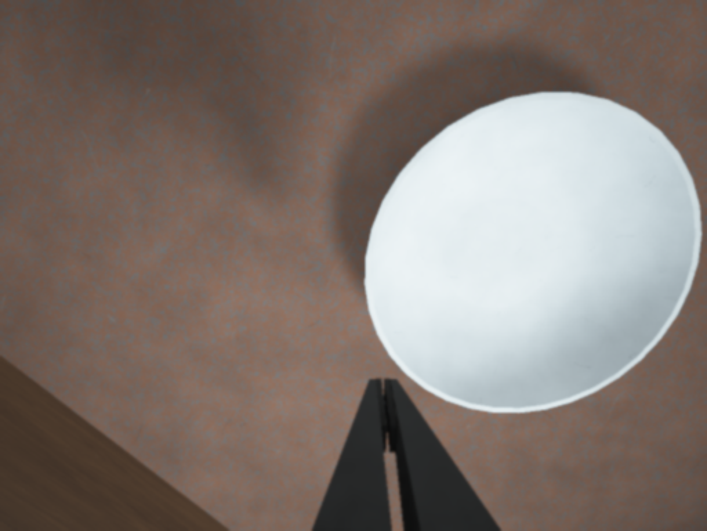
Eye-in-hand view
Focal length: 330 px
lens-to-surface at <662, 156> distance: 171 millimetres
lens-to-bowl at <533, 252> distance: 223 millimetres
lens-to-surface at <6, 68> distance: 198 millimetres
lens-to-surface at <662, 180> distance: 178 millimetres
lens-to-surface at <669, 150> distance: 167 millimetres
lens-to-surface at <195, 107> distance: 203 millimetres
